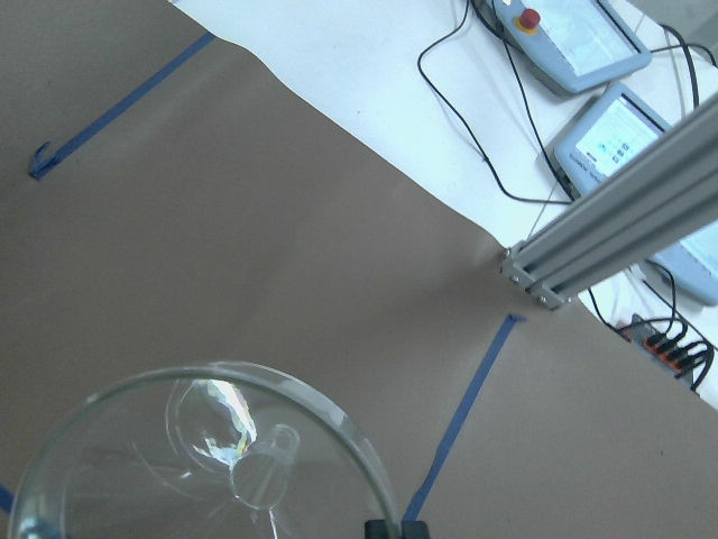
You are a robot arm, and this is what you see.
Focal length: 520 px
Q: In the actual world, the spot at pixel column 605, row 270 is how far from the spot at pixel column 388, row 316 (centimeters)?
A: Around 18.3 cm.
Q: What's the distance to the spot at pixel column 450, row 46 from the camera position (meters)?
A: It's about 0.772 m away.
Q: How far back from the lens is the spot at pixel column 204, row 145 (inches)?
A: That's 18.6 in.
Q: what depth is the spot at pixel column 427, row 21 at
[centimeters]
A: Approximately 77.6 cm.
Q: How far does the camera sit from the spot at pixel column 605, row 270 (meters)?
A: Looks like 0.428 m.
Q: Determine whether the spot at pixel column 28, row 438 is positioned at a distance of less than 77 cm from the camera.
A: yes
